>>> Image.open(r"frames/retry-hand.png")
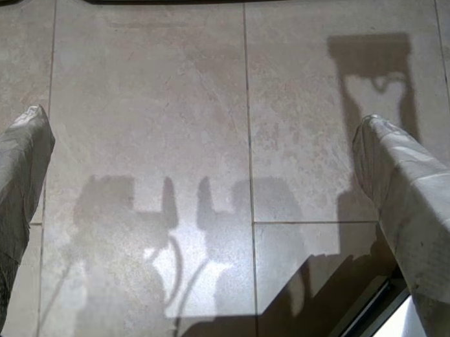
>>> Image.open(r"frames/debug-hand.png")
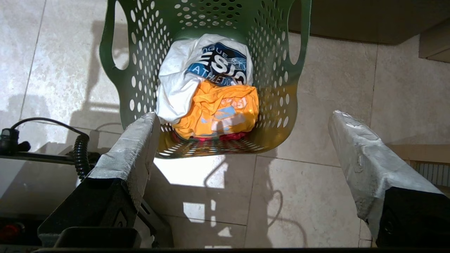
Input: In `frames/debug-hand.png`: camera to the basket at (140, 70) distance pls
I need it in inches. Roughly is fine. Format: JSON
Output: {"answer_in": 16}
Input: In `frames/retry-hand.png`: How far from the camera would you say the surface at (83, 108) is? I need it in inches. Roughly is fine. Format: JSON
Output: {"answer_in": 26}
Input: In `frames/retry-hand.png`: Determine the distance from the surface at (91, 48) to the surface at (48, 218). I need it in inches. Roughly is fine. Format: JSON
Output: {"answer_in": 12}
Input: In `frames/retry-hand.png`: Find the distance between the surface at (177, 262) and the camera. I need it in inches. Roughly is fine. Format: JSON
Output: {"answer_in": 25}
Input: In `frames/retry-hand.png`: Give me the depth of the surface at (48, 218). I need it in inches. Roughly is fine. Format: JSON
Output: {"answer_in": 25}
